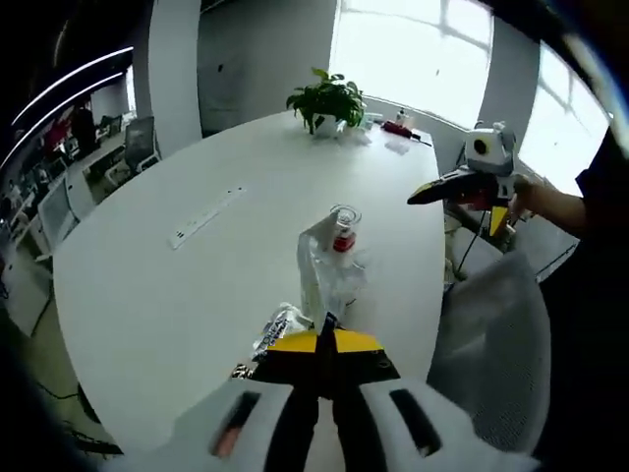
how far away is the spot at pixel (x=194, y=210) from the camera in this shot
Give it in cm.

It's 49.7 cm away.

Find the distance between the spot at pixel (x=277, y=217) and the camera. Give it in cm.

Close to 50.0 cm.

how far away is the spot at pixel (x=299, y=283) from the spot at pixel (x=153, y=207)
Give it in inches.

Best guess: 20.7 in.

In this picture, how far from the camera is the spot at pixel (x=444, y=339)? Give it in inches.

It's about 12.5 in away.

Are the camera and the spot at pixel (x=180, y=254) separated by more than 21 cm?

Yes.

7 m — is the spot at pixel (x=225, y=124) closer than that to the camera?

Yes.

